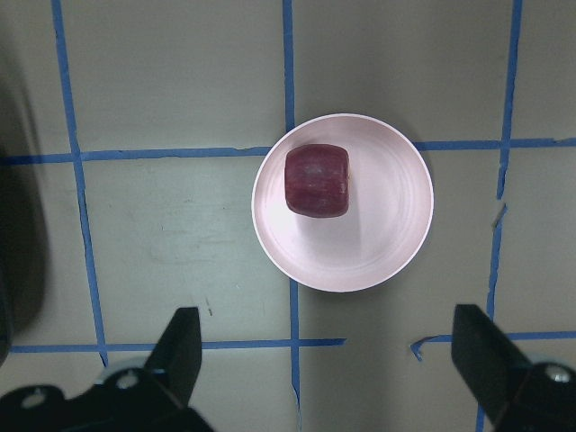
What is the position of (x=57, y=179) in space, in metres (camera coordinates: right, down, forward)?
(-0.268, -0.039, 0.473)

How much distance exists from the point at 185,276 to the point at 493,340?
428 mm

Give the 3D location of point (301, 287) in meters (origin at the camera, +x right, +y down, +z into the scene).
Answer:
(0.008, 0.088, 0.505)

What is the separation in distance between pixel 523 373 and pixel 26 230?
20.86 inches

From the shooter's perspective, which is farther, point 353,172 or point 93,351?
point 93,351

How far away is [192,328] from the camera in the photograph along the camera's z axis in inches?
5.25

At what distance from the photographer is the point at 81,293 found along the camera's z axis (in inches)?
19.86

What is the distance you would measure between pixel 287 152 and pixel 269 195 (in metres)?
0.052

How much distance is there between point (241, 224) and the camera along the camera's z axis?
48.7cm

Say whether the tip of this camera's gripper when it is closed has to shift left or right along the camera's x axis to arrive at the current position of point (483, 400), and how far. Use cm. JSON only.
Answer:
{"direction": "right", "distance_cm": 4.3}

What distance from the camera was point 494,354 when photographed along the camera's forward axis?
0.113 metres

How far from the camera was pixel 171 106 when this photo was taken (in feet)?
1.501

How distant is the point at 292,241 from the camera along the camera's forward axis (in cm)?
48.4

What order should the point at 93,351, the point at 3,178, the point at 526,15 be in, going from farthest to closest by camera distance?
the point at 93,351 > the point at 3,178 > the point at 526,15

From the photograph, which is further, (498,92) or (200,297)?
(200,297)

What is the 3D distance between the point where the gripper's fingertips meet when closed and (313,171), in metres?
0.251

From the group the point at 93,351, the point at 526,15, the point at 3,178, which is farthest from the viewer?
the point at 93,351

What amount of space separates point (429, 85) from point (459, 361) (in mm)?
379

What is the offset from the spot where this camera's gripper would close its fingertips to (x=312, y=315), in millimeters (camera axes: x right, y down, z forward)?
(10, 84, 354)

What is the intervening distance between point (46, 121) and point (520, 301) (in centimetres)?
58.7

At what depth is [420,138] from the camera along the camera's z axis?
467 millimetres

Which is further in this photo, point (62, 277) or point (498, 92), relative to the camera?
point (62, 277)

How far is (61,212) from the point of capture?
0.482m

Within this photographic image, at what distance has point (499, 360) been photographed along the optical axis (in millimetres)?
111

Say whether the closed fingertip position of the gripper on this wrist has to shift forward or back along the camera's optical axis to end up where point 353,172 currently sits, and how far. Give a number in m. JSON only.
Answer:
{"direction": "forward", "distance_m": 0.311}

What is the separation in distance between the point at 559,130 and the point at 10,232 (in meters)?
0.635

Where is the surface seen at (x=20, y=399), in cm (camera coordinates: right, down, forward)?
(-6.0, 4.0, 9.1)
